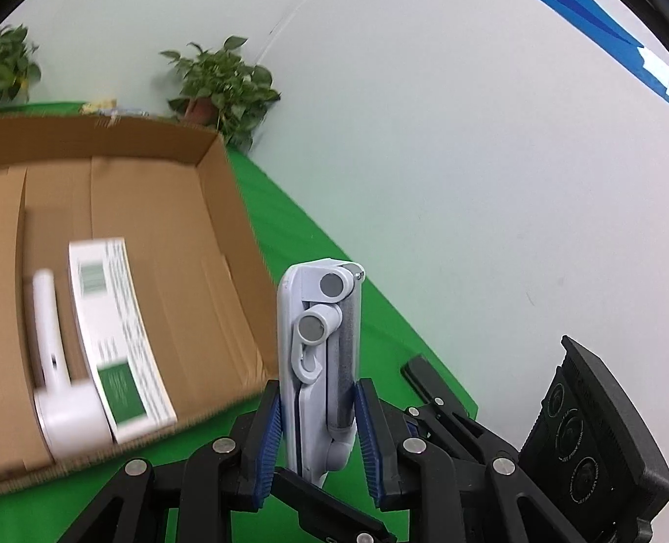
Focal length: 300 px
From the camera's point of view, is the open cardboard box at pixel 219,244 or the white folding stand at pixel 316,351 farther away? the open cardboard box
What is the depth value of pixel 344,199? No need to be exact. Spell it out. eighty centimetres
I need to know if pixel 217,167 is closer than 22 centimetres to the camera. no
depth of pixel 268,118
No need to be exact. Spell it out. ninety-two centimetres
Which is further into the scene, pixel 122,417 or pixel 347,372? pixel 122,417
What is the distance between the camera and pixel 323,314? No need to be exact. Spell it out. eleven centimetres
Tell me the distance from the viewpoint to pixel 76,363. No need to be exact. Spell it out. twenty centimetres
